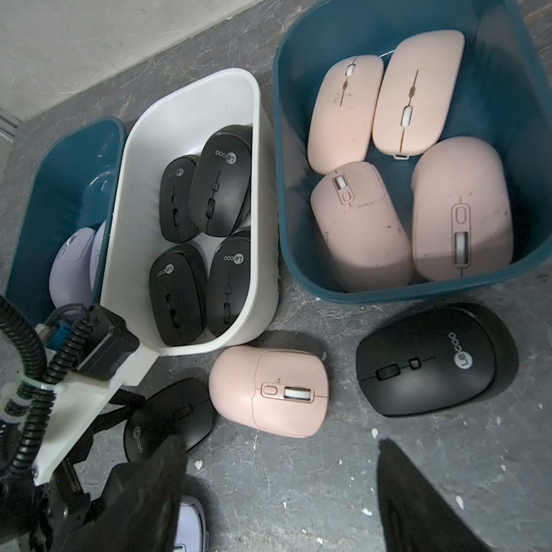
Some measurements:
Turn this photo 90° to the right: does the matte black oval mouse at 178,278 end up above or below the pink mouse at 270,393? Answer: Above.
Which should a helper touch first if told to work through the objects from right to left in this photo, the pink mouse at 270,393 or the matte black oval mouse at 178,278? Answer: The pink mouse.
